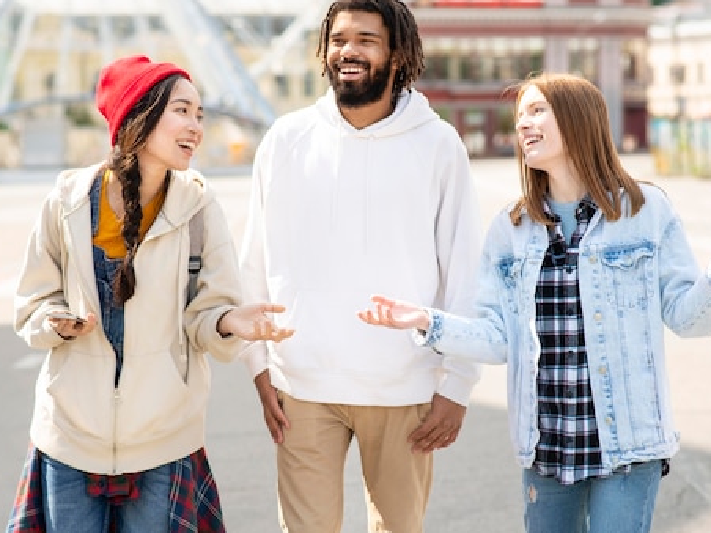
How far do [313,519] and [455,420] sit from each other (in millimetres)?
466

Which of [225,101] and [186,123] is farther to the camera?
[225,101]

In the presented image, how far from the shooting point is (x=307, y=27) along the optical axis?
64314 millimetres

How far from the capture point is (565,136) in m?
4.01

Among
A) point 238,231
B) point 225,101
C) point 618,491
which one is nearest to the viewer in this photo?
point 618,491

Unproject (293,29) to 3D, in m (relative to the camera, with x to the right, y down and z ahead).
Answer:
(-2.47, -9.44, 63.62)

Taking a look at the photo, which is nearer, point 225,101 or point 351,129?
point 351,129

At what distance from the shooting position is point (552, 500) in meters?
4.00

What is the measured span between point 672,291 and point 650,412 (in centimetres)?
31

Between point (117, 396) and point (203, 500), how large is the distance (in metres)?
0.38

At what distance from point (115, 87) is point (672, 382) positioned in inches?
256

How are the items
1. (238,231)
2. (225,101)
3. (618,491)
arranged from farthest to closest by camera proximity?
(225,101) > (238,231) > (618,491)

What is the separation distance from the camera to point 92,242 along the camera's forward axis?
404 centimetres

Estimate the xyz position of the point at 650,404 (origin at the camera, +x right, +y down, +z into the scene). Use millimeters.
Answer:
(724, 340, 3939)

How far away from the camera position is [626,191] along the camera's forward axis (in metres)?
4.03

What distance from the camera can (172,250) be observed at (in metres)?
4.04

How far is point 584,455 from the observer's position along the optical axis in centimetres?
392

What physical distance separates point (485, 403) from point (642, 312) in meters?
5.66

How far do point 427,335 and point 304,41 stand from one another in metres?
73.6

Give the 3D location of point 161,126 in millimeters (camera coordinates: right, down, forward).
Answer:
(-488, -351, 4016)

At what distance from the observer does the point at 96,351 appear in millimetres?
4022

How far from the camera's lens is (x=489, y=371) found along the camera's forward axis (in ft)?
35.9
